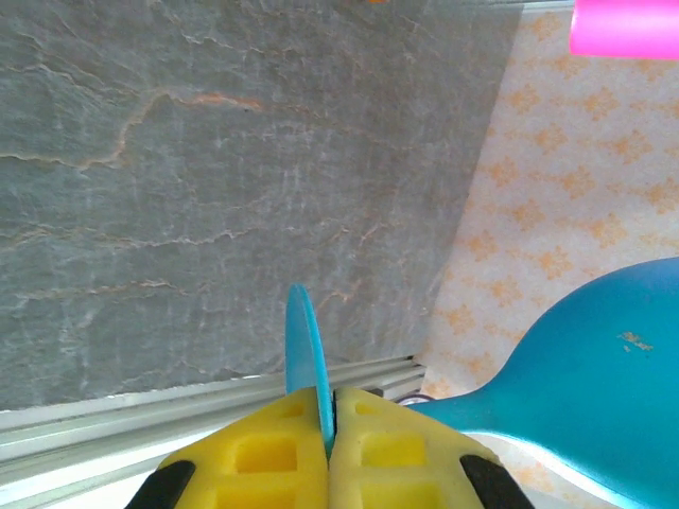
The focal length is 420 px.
| pixel x=497, y=262 camera range | 75.1 centimetres |
| pixel x=370, y=429 observed depth | 7.1 centimetres |
| pixel x=37, y=72 range from camera | 16.7 centimetres |
